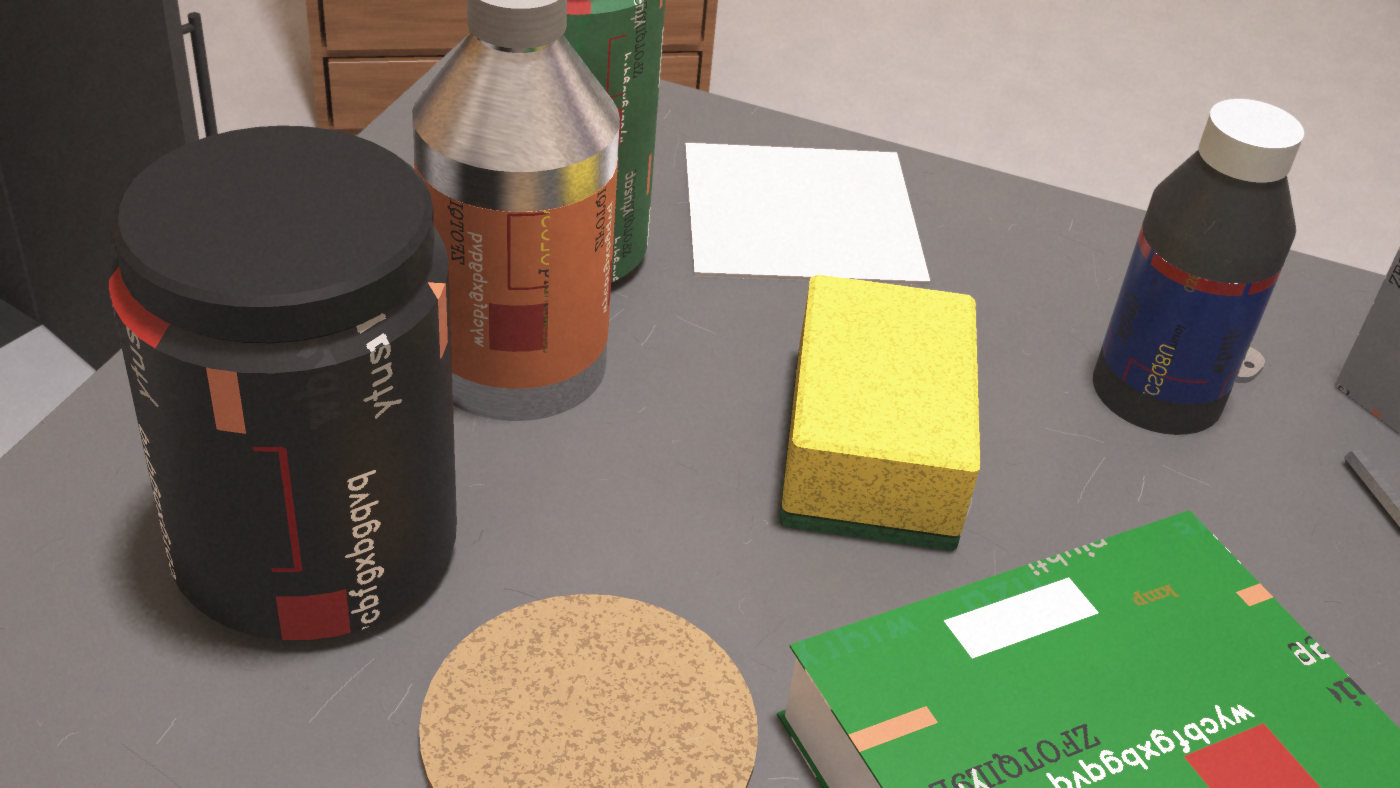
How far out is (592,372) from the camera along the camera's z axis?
0.538 m

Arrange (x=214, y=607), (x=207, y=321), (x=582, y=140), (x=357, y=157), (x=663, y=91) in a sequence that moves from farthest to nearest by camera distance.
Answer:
(x=663, y=91) → (x=582, y=140) → (x=214, y=607) → (x=357, y=157) → (x=207, y=321)

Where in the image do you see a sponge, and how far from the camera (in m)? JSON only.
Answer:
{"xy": [883, 414], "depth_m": 0.490}

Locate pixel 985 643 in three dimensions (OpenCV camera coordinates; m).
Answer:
(0.080, 0.070, 0.431)

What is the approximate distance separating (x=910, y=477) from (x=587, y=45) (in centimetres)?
17.9

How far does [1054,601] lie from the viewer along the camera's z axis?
44.5 cm

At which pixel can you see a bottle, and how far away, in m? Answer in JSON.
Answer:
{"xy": [522, 209], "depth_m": 0.473}

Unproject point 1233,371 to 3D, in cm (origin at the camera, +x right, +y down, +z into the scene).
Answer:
(18.9, -0.8, 54.2)

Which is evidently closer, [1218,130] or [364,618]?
[364,618]

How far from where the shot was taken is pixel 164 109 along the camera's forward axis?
1.366m

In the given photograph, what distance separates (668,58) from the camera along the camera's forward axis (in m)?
2.223

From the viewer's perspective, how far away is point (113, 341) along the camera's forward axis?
1.715 m

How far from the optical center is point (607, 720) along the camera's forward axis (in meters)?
0.435

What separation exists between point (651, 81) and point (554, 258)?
91mm

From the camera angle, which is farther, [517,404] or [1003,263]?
[1003,263]

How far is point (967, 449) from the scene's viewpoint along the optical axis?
48.1 centimetres

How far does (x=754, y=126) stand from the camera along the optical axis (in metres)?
0.690

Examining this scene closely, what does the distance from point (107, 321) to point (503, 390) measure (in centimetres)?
132.0

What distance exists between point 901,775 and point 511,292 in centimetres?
19.9
